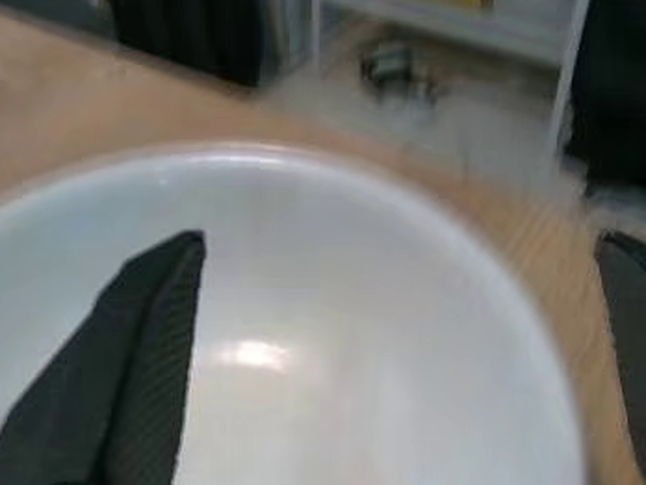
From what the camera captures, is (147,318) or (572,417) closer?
(147,318)

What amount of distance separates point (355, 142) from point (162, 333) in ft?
0.61

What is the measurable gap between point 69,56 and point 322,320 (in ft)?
0.68

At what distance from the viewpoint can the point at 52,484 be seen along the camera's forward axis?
66 mm

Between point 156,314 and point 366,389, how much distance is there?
11.2 cm

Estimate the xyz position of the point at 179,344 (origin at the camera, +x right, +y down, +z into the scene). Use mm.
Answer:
(-18, 12, 94)

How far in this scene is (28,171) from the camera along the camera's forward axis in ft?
0.89

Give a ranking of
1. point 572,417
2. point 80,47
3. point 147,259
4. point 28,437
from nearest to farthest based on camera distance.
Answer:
1. point 28,437
2. point 147,259
3. point 572,417
4. point 80,47

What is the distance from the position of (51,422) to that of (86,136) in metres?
0.23

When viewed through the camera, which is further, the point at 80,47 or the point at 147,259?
the point at 80,47

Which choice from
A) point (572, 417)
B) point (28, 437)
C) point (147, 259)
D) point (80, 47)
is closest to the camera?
point (28, 437)

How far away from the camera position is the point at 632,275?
3.84 inches

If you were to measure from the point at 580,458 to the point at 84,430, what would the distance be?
0.423 feet

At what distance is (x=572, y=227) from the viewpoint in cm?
23.2

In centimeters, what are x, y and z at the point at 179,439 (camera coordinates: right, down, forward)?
(-1.7, 2.3, 9.1)

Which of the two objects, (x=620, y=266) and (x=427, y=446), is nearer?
(x=620, y=266)

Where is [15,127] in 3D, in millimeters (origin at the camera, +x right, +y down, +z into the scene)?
(-124, -46, 296)

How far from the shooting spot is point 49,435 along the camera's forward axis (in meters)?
0.07

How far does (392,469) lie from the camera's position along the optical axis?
0.18 meters

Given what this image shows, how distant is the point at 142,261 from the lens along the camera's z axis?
96 mm

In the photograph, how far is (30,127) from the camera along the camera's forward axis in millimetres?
295

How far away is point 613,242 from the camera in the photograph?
104mm

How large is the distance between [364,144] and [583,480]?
0.14 metres
